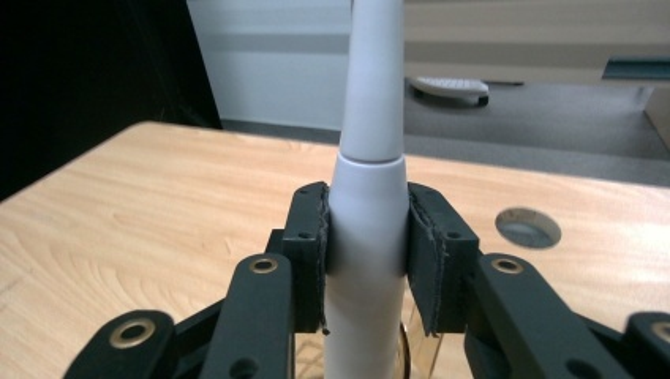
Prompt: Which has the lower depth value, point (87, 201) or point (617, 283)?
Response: Point (617, 283)

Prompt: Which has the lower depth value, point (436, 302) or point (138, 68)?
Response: Point (436, 302)

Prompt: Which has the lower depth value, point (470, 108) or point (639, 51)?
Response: Point (639, 51)

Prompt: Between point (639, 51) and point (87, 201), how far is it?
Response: About 1351mm

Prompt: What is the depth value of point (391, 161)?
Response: About 84mm

